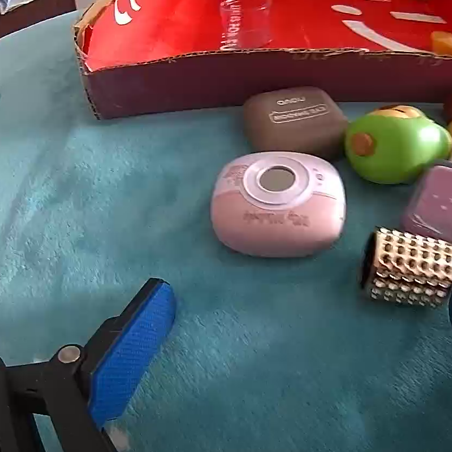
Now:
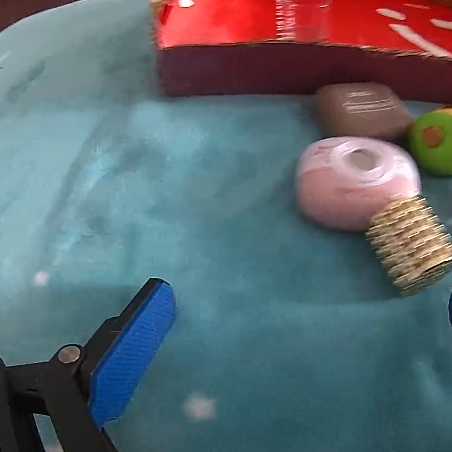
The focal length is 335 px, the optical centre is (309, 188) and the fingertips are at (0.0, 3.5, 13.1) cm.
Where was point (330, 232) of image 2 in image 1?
[246, 258]
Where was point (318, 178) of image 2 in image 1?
[227, 203]
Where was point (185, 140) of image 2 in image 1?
[112, 166]
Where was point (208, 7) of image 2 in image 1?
[148, 21]
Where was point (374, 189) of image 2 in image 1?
[285, 212]
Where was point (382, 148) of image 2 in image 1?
[298, 164]
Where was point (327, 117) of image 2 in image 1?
[252, 130]
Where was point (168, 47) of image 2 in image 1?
[93, 71]
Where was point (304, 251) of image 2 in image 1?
[220, 280]
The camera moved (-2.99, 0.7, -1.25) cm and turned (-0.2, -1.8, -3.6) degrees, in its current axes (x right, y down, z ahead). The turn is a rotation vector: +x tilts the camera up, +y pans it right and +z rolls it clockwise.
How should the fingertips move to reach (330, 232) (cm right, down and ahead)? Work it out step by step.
Same point in image 1: (246, 258)
Lens distortion: small
Without the rotation = (246, 258) rotated by (0.2, 1.8, 3.6) degrees = (253, 253)
Shift in x = 253 - 330 = -77 px
Pixels from centre = 253 - 309 = -56 px
Depth = (focal length × move right - pixels from centre × move ahead) / shift = (335 × (-2.99) - (-56) × (-1.25)) / (-77) = (-1001.65 - 70) / (-77) = -1071.65 / (-77) = 13.9 cm
Right of the camera = (x - centre x) × depth / focal length = (330 - 309) × 13.9 / 335 = 0.9 cm
Down from the camera = (y - centre y) × depth / focal length = (232 - 188) × 13.9 / 335 = 1.8 cm
From the fingertips = (right, down, depth) - fingertips = (0.9, 1.8, 13.9) - (0.0, 3.5, 13.1) = (0.9, -1.7, 0.8) cm
Would the fingertips close on that exact spot? maybe
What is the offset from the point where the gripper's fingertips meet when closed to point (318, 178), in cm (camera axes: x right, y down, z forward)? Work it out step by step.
Same point in image 1: (227, 203)
Lens distortion: small
Without the rotation = (227, 203) rotated by (0.2, 1.8, 3.6) degrees = (237, 197)
Shift in x = 237 - 318 = -81 px
Pixels from centre = 237 - 309 = -72 px
Depth = (focal length × move right - pixels from centre × move ahead) / shift = (335 × (-2.99) - (-72) × (-1.25)) / (-81) = (-1001.65 - 90) / (-81) = -1091.65 / (-81) = 13.5 cm
Right of the camera = (x - centre x) × depth / focal length = (318 - 309) × 13.5 / 335 = 0.4 cm
Down from the camera = (y - centre y) × depth / focal length = (178 - 188) × 13.5 / 335 = -0.4 cm
From the fingertips = (right, down, depth) - fingertips = (0.4, -0.4, 13.5) - (0.0, 3.5, 13.1) = (0.4, -3.9, 0.4) cm
Would the fingertips close on that exact spot? no
